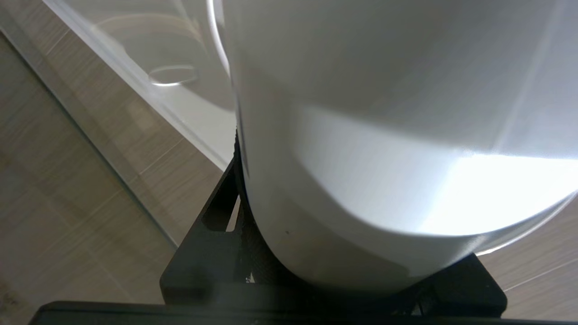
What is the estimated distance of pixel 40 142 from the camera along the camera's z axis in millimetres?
297

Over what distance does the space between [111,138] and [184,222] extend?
11.2cm

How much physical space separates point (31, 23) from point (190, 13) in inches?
5.92

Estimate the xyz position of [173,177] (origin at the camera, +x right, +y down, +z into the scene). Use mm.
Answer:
(-119, 15, 297)

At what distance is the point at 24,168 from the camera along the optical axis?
30.6 cm

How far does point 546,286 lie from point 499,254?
0.202 ft

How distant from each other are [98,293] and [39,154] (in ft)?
0.566

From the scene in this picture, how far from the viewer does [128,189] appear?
304mm

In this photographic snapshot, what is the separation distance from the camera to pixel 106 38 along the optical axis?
25.9 cm

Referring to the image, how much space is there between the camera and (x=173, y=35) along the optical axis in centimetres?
25.2

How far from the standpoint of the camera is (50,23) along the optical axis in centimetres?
26.0

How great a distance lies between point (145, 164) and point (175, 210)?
2.20 inches

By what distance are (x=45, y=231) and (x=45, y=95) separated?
0.501 feet

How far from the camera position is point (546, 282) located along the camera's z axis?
0.292 meters

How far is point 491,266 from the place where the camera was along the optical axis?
0.293 m

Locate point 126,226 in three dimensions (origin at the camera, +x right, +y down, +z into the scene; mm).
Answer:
(-177, 69, 315)

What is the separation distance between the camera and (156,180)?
0.299m

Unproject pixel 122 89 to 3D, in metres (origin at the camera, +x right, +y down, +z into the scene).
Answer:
(-0.158, -0.069, 0.274)
